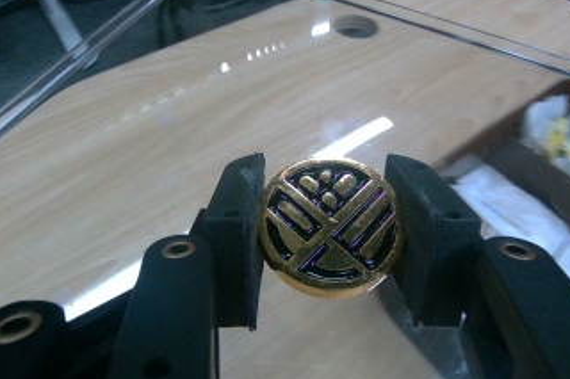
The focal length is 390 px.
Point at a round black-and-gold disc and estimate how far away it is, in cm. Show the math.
Pixel: (332, 239)
Endpoints: (331, 161), (331, 296)
Span in the image = 296 - 161 = 135 px
Physical span ~ 3.2 cm
Depth = focal length * physical span / span in the image = 390 * 3.2 / 135 = 9.2 cm
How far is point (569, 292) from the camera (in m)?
0.061
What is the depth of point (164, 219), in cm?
27.1
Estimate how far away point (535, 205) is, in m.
0.244
